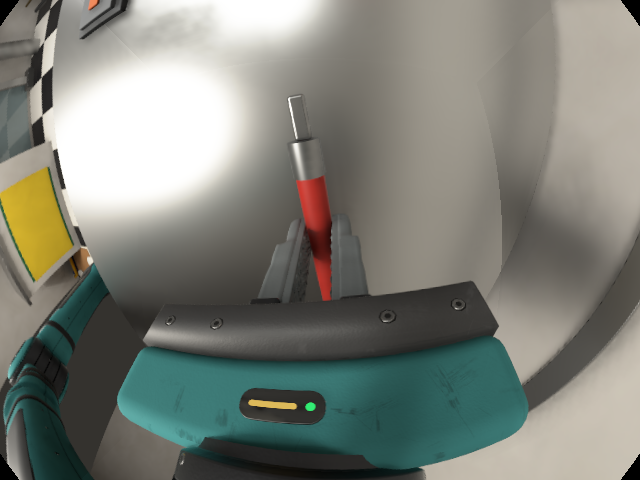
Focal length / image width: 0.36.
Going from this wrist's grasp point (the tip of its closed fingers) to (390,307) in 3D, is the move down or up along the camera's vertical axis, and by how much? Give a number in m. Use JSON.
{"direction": "down", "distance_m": 0.025}

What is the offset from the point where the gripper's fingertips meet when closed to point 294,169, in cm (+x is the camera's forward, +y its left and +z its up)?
(-3.5, 1.5, 3.0)

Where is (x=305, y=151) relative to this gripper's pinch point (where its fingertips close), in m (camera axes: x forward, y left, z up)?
(-0.043, 0.008, 0.037)

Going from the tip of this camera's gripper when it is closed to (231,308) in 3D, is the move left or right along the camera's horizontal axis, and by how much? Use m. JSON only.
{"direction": "left", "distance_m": 0.030}

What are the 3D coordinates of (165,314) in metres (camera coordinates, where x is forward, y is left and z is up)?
(0.069, 0.057, -0.027)

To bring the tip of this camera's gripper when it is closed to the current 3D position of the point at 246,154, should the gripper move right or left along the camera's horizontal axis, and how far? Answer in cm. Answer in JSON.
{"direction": "left", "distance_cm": 6.6}

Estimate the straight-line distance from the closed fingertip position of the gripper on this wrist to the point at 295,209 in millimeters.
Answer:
70

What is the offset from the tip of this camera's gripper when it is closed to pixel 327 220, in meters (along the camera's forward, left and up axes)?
(-0.019, -0.003, 0.004)

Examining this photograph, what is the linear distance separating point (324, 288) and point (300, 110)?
11.5cm

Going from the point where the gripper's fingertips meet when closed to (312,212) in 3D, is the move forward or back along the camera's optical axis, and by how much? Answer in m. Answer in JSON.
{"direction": "back", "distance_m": 0.024}

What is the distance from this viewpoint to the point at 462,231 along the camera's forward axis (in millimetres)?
215

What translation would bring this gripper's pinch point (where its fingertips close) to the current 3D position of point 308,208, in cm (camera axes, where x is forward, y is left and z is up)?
(-2.5, 0.8, 1.1)

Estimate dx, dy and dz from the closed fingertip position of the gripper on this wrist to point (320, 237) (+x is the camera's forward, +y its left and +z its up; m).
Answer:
(-0.016, 0.001, -0.006)

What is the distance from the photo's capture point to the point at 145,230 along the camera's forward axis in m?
0.24

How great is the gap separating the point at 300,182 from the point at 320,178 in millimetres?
11

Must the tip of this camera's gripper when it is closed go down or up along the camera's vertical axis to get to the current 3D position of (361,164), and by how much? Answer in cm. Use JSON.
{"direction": "up", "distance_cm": 5.7}

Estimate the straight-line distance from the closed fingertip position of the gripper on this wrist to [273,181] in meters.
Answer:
0.08

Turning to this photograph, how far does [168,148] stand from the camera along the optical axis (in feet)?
0.60

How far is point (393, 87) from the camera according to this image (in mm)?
152
